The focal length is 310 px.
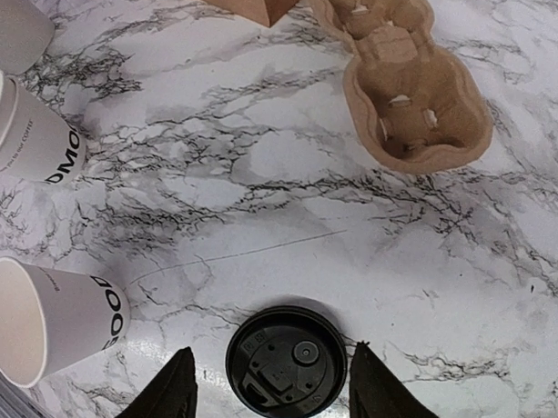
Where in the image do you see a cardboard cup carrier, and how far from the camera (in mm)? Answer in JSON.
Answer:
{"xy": [413, 90], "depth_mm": 232}

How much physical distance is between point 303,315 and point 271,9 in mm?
269

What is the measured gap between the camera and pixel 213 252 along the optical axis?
0.244 meters

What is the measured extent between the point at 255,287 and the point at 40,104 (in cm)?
24.7

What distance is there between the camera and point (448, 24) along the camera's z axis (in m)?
0.252

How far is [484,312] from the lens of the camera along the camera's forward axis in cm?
20.3

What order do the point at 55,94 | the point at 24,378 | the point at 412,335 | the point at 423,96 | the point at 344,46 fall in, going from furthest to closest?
the point at 55,94, the point at 344,46, the point at 423,96, the point at 412,335, the point at 24,378

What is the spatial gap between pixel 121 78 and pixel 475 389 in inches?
17.82

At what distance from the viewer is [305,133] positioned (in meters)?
0.251

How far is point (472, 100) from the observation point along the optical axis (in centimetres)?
19.2

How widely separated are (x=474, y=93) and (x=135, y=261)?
12.10 inches

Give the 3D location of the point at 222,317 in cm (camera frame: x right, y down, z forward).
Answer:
(-4.4, 8.5, 23.3)

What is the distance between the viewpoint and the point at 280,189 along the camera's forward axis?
0.804 feet

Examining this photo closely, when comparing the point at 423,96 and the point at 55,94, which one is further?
the point at 55,94

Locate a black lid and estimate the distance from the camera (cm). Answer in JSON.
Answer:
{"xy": [286, 363], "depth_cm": 19.9}

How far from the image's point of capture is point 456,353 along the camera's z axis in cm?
20.1

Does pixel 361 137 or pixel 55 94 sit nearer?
pixel 361 137

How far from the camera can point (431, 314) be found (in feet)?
0.690

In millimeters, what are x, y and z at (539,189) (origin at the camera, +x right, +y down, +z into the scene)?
(231, -16, 212)
